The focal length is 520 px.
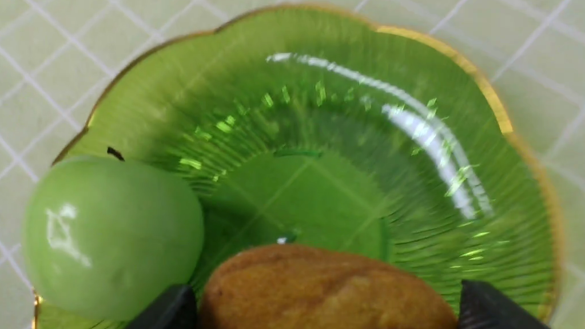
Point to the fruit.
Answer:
(328, 310)

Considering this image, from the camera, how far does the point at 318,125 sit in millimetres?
266

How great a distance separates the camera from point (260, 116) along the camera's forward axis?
0.881ft

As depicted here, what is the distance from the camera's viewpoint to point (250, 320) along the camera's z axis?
99mm

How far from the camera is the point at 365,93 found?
0.258m

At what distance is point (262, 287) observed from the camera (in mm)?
103

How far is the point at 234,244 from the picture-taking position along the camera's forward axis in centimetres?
25.3

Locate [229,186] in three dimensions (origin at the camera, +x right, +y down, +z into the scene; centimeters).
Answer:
(-3.2, 1.1, 26.3)

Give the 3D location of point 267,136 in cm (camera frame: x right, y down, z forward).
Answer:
(-1.3, -1.4, 26.9)

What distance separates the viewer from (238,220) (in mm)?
257

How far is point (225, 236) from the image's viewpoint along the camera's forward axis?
10.03 inches
